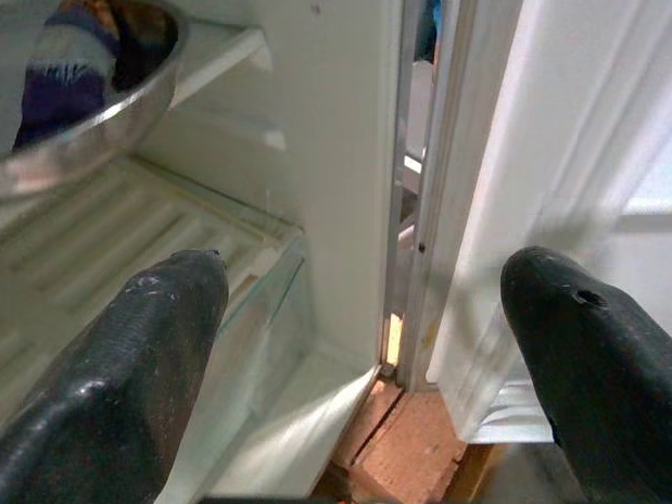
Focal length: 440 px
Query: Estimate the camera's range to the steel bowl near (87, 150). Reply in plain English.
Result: Seen from the camera, the steel bowl near (87, 150) lies at a depth of 173mm.
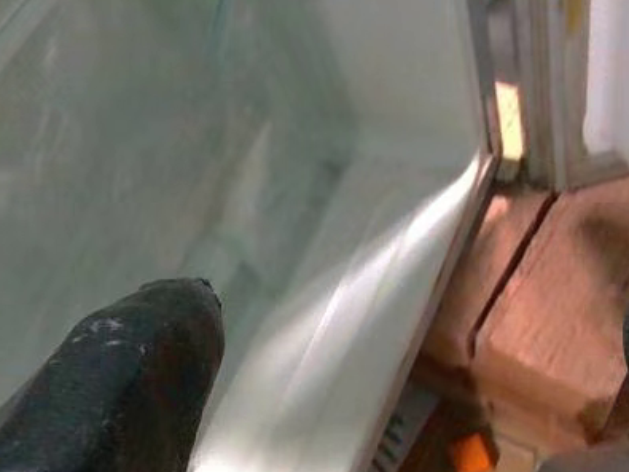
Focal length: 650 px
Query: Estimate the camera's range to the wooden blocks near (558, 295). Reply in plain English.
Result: Seen from the camera, the wooden blocks near (558, 295) lies at a depth of 388mm.
